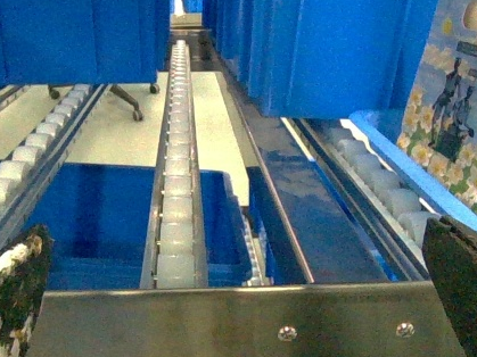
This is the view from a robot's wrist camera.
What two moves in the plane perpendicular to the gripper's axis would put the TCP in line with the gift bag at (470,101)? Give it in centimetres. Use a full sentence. To center the gift bag at (470,101) on the tool axis, the gripper moves 17.0 centimetres to the right and 6.4 centimetres down.
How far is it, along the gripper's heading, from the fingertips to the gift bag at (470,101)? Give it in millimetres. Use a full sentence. In the gripper's forward direction, the gap from the tips to the gift bag at (470,101) measures 194 millimetres.
